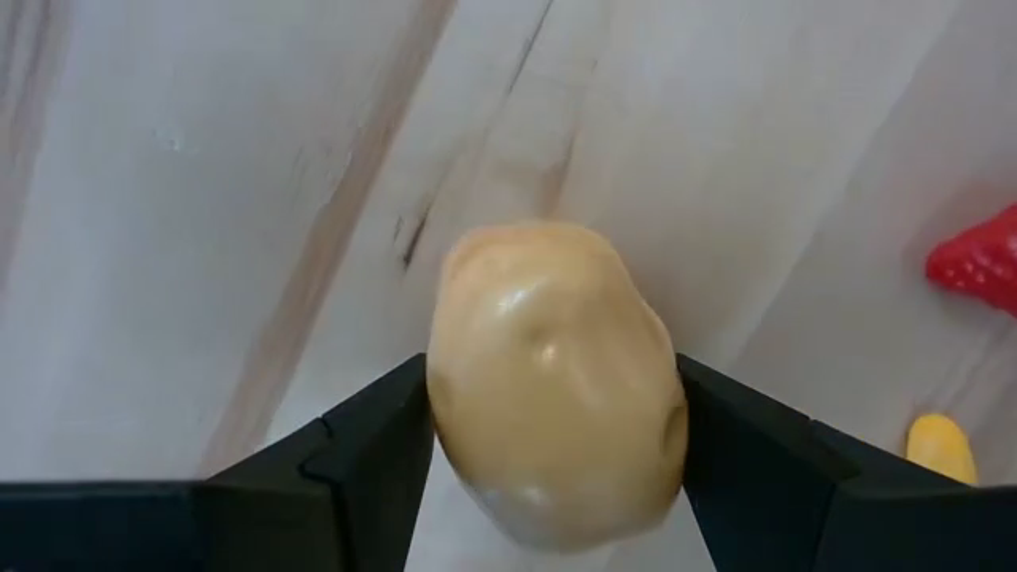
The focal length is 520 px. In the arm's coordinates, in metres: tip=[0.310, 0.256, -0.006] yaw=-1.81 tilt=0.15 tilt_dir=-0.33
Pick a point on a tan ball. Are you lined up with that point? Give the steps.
Tan ball: at (556, 391)
Where the gripper would land: (560, 379)
Offset right in the image ≈ -0.003 m
Offset up in the image ≈ 0.009 m (measured parallel to the ground, though from here the point appears below the landing spot)
Image right, in the arm's axes = (cos(yaw), sin(yaw)) = (cos(-1.81), sin(-1.81)) = (-0.237, -0.972)
Image up, in the arm's axes = (-sin(yaw), cos(yaw)) = (0.972, -0.237)
Move = offset right · image right + offset up · image up = -0.003 · (-0.237, -0.972) + 0.009 · (0.972, -0.237) = (0.009, 0.001) m
Goal = tip + move = (0.310, 0.256) + (0.009, 0.001) = (0.319, 0.257) m
Length of the move = √(0.009² + 0.001²) = 0.009 m
Lined up (within 0.02 m)? 0.009 < 0.02, so yes
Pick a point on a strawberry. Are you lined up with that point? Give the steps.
Strawberry: at (973, 262)
Where the gripper would land: (560, 379)
Offset right in the image ≈ 0.082 m
Offset up in the image ≈ 0.025 m
Image right, in the arm's axes = (cos(yaw), sin(yaw)) = (cos(-1.81), sin(-1.81)) = (-0.237, -0.972)
Image up, in the arm's axes = (-sin(yaw), cos(yaw)) = (0.972, -0.237)
Move = offset right · image right + offset up · image up = 0.082 · (-0.237, -0.972) + 0.025 · (0.972, -0.237) = (0.005, -0.086) m
Goal = tip + move = (0.310, 0.256) + (0.005, -0.086) = (0.315, 0.170) m
Length of the move = √(0.005² + (-0.086)²) = 0.086 m
Lined up (within 0.02 m)? 0.086 ≥ 0.02, so no
